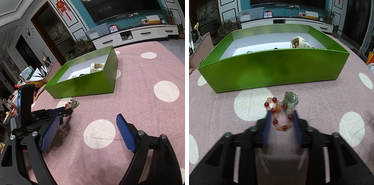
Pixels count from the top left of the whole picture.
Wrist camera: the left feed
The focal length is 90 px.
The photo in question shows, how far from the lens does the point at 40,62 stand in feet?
9.28

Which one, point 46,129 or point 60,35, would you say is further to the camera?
point 60,35

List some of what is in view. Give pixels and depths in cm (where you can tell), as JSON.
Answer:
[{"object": "bracelet", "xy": [73, 104]}, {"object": "box", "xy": [84, 86], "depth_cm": 25.3}]

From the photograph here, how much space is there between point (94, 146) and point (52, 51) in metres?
2.94

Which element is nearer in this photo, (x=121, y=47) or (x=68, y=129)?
(x=68, y=129)

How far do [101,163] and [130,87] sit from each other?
193 millimetres

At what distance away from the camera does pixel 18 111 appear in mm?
125

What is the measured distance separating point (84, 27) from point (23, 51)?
313.4 cm

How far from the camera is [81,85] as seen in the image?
25.3 cm

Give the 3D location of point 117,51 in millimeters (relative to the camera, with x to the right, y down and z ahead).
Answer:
(143, -229, 438)

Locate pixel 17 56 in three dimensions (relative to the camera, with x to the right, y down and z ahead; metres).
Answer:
(-3.255, -1.615, 2.544)

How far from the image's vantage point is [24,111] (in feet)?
0.42

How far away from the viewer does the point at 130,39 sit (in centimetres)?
143.1

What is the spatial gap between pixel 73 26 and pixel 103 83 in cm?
223.4

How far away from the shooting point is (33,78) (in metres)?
0.51

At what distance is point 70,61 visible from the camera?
44.2cm

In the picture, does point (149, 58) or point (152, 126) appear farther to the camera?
point (149, 58)

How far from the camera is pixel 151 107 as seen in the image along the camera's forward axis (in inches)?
6.02
